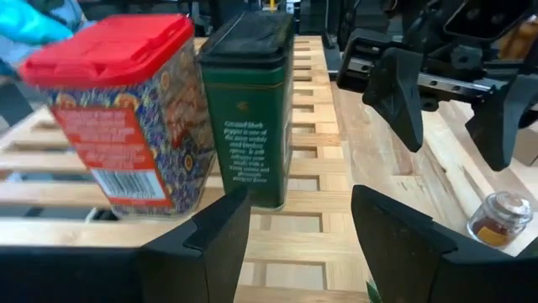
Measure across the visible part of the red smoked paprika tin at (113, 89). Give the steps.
True size ~ 9.3 cm
Edge pixels: (101, 21), (137, 214)
Apparent size = sqrt((137 - 101)**2 + (214 - 21)**2) = 196 px
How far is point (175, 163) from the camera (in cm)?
12.2
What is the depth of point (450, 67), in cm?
24.1
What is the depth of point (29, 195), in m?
0.159
